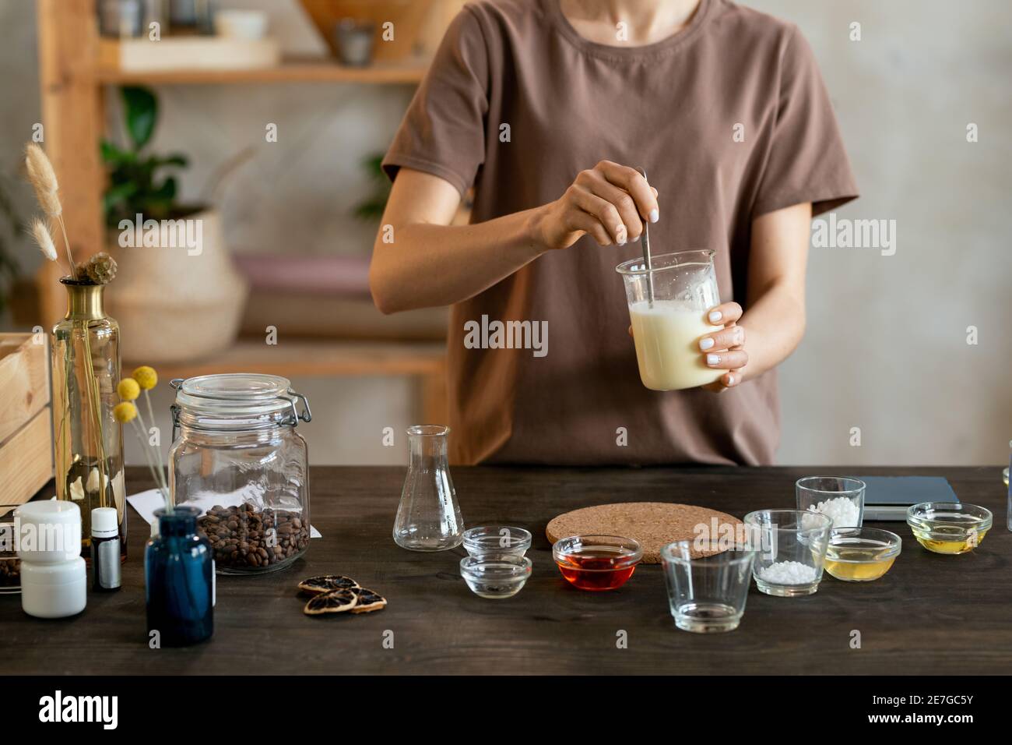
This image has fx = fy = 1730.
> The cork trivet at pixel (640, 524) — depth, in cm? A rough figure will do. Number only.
159
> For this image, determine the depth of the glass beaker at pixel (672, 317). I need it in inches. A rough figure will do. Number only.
64
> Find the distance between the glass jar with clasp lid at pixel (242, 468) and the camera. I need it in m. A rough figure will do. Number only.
1.49
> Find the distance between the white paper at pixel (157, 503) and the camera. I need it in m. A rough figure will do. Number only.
1.67
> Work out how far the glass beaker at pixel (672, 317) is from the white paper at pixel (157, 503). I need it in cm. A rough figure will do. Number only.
53
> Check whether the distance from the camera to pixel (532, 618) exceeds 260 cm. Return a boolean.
False
